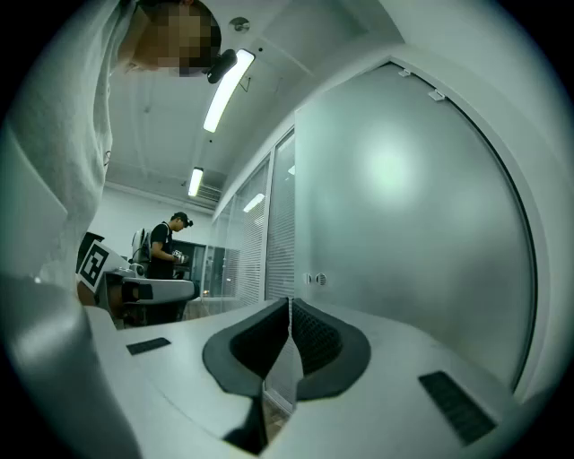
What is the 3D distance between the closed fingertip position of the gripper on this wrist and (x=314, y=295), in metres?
0.499

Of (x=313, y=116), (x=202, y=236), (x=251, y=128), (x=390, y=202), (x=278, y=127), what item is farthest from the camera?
(x=202, y=236)

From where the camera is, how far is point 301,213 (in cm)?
70.2

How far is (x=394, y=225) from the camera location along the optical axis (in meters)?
0.369

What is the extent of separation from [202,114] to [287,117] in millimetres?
1762

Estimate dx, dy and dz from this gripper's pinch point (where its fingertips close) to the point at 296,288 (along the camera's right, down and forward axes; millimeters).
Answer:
(45, 229, 511)

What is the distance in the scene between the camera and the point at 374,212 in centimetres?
42.4

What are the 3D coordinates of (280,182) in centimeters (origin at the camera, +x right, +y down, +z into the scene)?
(-6.4, -36.6, 101.7)

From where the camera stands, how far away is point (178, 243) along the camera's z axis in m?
3.485

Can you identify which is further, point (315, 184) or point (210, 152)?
point (210, 152)

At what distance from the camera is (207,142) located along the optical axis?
7.585 ft

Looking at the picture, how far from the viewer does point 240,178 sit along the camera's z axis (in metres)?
2.028

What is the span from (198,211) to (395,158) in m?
4.669

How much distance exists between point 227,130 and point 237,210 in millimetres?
1749

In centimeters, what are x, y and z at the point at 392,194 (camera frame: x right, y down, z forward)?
(35.1, -11.7, 38.5)

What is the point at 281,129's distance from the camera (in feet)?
4.146

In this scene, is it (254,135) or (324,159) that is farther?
(254,135)

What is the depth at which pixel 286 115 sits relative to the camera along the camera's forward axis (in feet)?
4.195

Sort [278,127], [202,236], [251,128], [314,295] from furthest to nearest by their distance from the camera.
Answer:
[202,236]
[251,128]
[278,127]
[314,295]

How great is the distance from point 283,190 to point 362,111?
0.685 m

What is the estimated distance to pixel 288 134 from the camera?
1.114m

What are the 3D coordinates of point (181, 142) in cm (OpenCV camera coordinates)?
(-225.9, -185.0, 212.1)

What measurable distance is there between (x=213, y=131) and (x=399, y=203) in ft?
6.901

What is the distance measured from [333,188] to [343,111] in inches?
20.53

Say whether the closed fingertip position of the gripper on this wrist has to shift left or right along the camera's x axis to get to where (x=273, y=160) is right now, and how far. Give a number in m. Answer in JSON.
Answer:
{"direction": "left", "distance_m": 0.133}

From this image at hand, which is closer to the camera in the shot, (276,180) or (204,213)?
(276,180)

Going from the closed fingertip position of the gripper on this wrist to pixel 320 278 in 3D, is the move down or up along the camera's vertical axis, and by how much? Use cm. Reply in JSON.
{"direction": "down", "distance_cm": 14.9}
